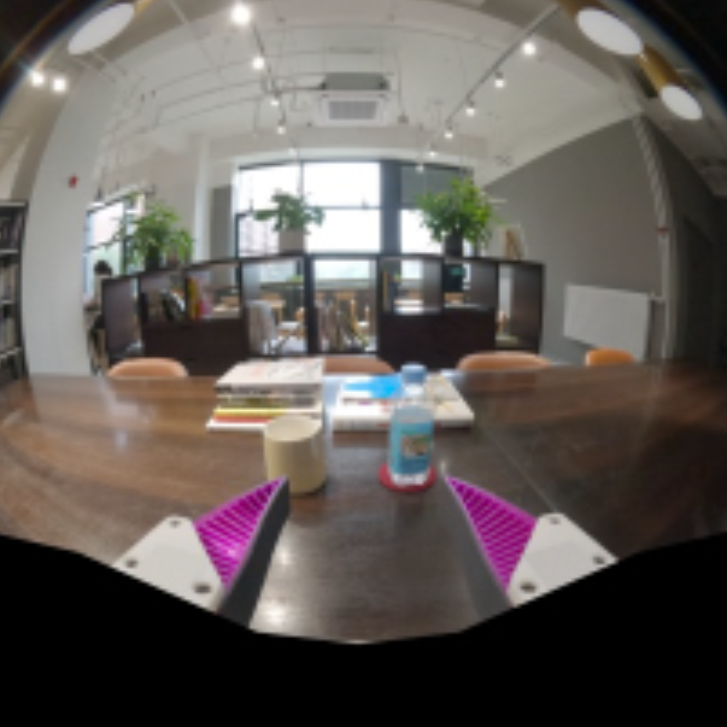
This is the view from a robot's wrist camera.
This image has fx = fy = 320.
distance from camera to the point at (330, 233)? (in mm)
It's 5879 mm away.
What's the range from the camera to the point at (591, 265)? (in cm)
Close to 298.1 cm.
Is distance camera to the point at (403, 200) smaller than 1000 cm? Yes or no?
yes
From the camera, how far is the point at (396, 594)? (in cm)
That's 24.8 cm.
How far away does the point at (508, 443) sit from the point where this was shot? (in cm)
Depth: 53.3 cm.
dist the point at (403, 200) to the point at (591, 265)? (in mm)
The distance is about 4005 mm.
